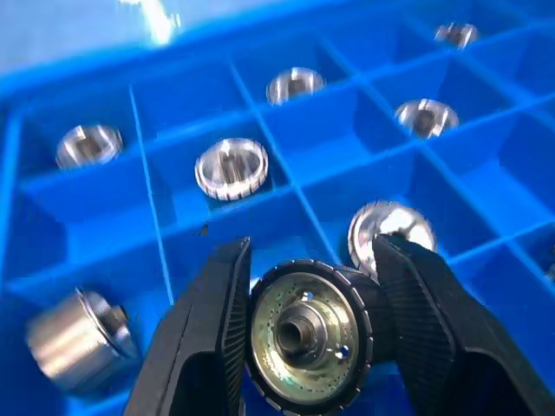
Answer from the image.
<question>Distance, point (x=466, y=204) to point (x=120, y=147) in centimeters?</question>
<answer>Approximately 16.1 cm</answer>
<question>Given point (x=466, y=204) and point (x=131, y=187), return the one farther from the camera.</question>
<answer>Point (x=131, y=187)</answer>
<question>What's the depth to point (x=120, y=147) in centimeters?</question>
<answer>Approximately 17.4 cm</answer>
<question>Tell me the distance between the camera and point (x=132, y=259). Report lengths in centimeters.</question>
<answer>Approximately 13.0 cm</answer>
<question>Need depth of point (x=128, y=57) from the camera. Report lengths in centimeters.</question>
<answer>Approximately 16.7 cm</answer>
